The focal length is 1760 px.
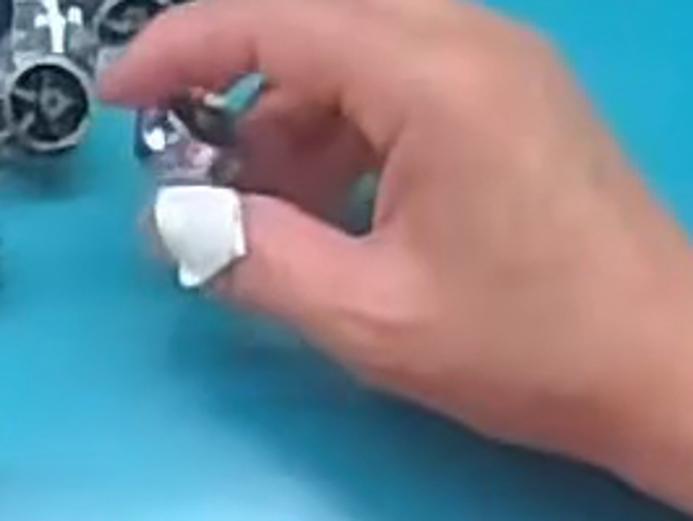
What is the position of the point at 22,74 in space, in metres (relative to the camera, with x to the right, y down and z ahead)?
(-0.075, -0.043, 0.405)

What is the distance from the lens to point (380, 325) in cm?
34.4

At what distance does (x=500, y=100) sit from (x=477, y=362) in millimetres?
50

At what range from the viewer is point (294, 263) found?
35.4 centimetres

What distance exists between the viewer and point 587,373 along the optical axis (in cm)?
33.6

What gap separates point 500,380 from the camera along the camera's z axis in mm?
339

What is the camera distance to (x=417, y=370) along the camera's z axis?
34.3 centimetres

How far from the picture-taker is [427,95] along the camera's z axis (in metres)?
0.336

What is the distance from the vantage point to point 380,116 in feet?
1.118

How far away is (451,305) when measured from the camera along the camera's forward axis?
1.103ft

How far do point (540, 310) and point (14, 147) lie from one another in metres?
0.143

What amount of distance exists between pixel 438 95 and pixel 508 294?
40 millimetres

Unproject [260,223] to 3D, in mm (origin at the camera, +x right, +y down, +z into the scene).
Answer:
(-18, -8, 360)

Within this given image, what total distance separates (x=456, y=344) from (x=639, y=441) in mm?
38

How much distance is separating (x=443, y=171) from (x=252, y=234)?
0.046m

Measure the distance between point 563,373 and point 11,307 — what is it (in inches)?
5.33

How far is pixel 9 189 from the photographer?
41.4 centimetres

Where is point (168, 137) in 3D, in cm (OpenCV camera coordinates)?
(-3.8, -2.6, 37.0)
